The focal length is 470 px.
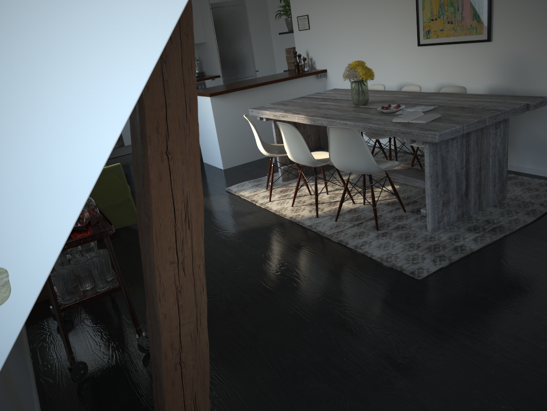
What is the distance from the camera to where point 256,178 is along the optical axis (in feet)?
17.1

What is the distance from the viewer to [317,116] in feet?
12.5

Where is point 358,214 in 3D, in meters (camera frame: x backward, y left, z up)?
(-3.84, -0.69, -0.07)

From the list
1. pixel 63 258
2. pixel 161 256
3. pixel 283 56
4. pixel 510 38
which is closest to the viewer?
pixel 161 256

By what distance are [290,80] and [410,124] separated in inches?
120

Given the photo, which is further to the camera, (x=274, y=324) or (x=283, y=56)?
(x=283, y=56)

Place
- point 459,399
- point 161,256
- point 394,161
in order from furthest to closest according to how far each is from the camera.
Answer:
point 394,161, point 459,399, point 161,256

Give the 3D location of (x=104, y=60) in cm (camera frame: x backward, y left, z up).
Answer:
(-63, 23, 19)

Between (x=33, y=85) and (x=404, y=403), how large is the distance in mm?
1838

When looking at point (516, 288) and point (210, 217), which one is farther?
point (210, 217)

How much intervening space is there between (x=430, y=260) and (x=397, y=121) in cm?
96

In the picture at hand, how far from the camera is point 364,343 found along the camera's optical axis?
2.31 m

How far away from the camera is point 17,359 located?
2.09m

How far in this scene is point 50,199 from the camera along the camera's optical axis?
638 mm

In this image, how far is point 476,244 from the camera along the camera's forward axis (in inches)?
121

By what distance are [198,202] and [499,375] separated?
1518mm

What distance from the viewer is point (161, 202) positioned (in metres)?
1.29

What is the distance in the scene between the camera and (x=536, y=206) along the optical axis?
136 inches

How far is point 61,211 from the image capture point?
65 centimetres

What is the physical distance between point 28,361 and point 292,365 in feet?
4.61

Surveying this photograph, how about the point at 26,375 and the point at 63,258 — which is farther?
the point at 63,258

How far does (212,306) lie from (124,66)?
2339 millimetres

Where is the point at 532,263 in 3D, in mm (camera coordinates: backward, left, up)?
(-2782, -1523, -337)
